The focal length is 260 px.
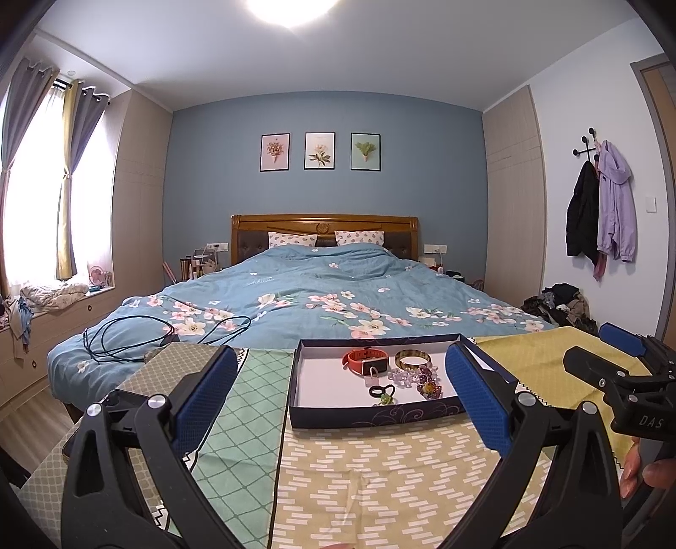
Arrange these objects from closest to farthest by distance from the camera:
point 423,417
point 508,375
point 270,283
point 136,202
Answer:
point 423,417, point 508,375, point 270,283, point 136,202

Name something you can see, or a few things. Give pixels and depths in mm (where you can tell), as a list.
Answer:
- small black ring (377, 391)
- orange watch (366, 360)
- gold bangle (413, 360)
- dark blue shallow box (363, 412): 252 mm
- blue floral bed (338, 296)

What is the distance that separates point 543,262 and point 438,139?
5.382 feet

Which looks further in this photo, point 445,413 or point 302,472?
point 445,413

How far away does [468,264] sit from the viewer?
259.0 centimetres

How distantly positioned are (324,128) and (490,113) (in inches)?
74.08

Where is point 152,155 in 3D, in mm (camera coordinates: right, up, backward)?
(-2010, 1246, -2032)

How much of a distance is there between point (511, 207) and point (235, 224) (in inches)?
107.19

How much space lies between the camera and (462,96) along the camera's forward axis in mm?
2093

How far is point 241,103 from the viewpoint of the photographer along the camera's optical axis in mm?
2257

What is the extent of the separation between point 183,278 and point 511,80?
3680 mm

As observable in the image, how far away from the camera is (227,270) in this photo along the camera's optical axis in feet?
5.407

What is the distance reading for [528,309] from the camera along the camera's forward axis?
1520 mm

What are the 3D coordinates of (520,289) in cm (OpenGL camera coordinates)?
(164.7, -15.4, -197.1)

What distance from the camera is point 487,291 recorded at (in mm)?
2543

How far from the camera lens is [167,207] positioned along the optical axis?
2.388m

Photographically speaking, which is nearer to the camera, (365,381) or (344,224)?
(365,381)

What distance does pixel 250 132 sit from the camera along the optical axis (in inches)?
91.21
